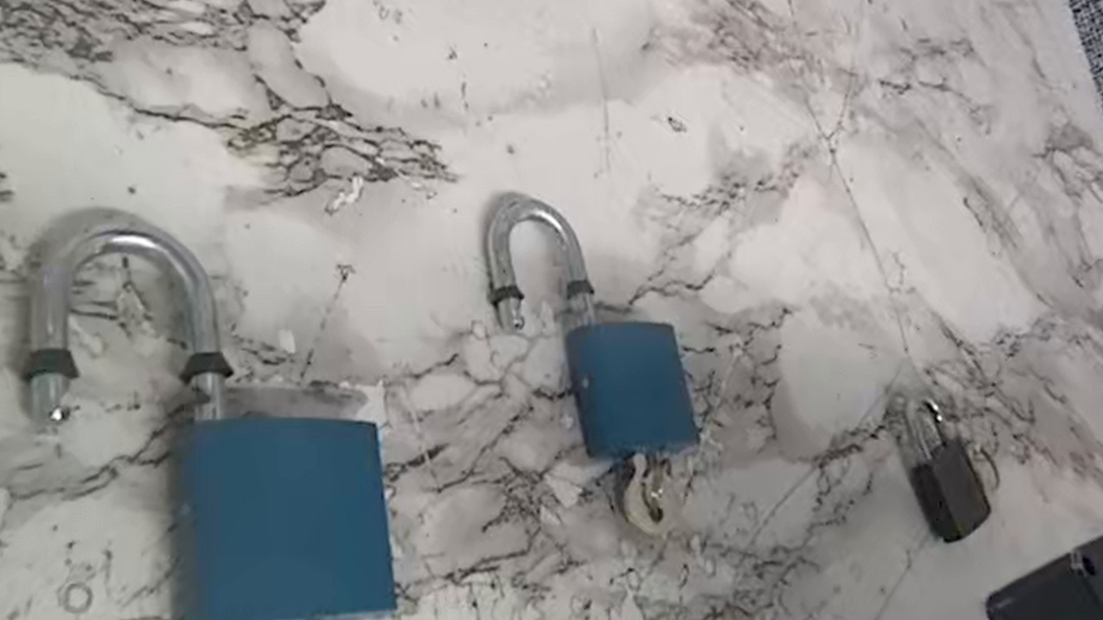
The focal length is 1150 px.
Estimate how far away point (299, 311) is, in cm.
27.3
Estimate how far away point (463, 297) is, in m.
0.31
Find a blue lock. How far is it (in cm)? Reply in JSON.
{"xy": [627, 376], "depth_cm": 32.4}
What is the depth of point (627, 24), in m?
0.41
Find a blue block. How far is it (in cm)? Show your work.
Pixel: (284, 541)
Edges: (180, 529), (386, 513)
Apparent span = sqrt((386 - 180)^2 + (529 - 513)^2) = 207 px
Actual span: about 4.4 cm
Distance = focal length * actual span / apparent span = 1150 * 4.4 / 207 = 24.4 cm
